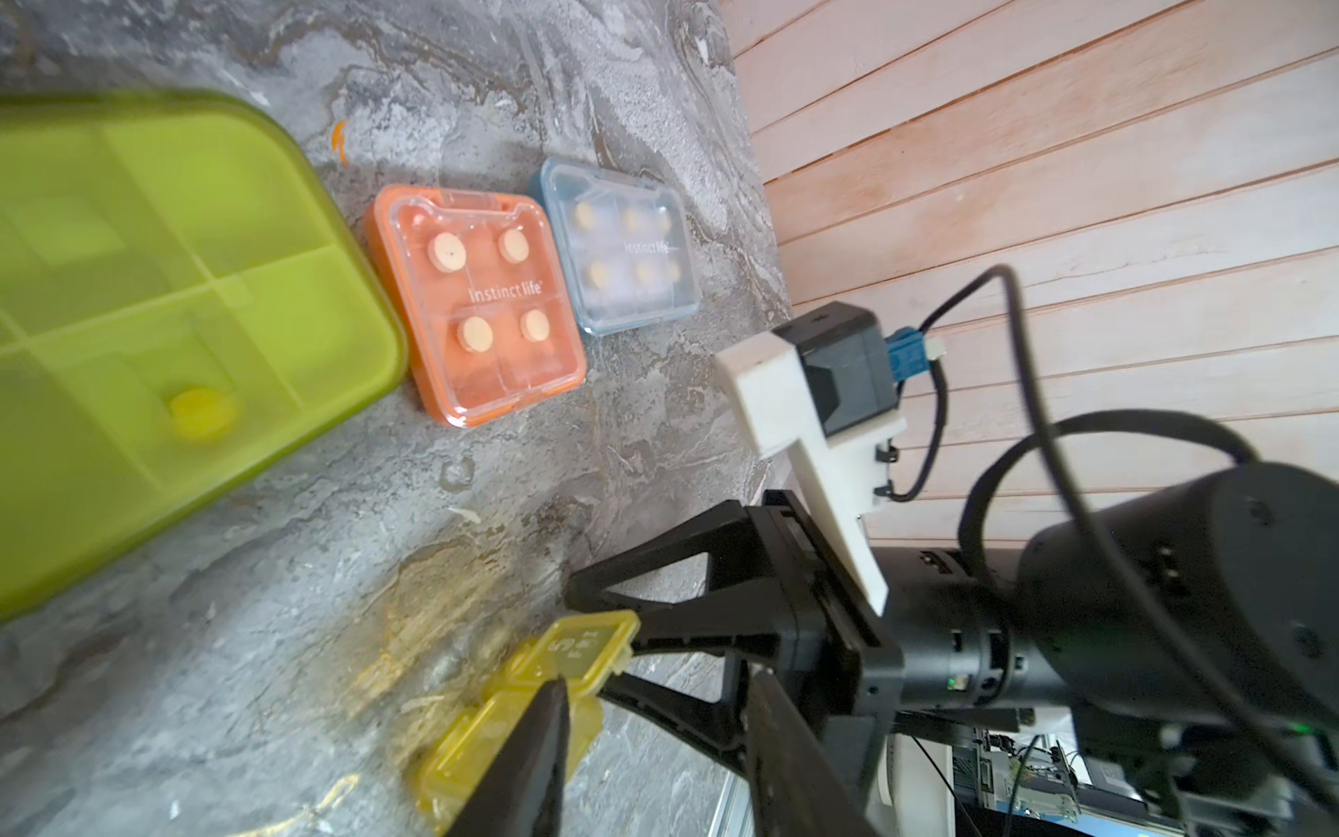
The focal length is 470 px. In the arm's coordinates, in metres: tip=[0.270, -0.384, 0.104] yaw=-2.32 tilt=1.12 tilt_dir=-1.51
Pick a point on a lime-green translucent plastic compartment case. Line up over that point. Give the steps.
Lime-green translucent plastic compartment case: at (146, 291)
Spot straight below the gripper: (421, 646)
Offset right in the image ≈ -0.075 m
Offset up in the image ≈ 0.071 m
Image right, in the arm's axes = (cos(yaw), sin(yaw)) = (cos(-2.32), sin(-2.32)) = (-0.681, -0.732)
Image up, in the arm's axes = (-sin(yaw), cos(yaw)) = (0.732, -0.681)
Move = offset right * image right + offset up * image up = -0.075 * (-0.681, -0.732) + 0.071 * (0.732, -0.681) = (0.103, 0.007) m
Target = tip + move = (0.270, -0.384) + (0.103, 0.007) = (0.373, -0.377) m
Distance to move = sqrt(0.103^2 + 0.007^2) = 0.103 m
Lined up already (within 0.02 m)? 0.103 >= 0.02, so no
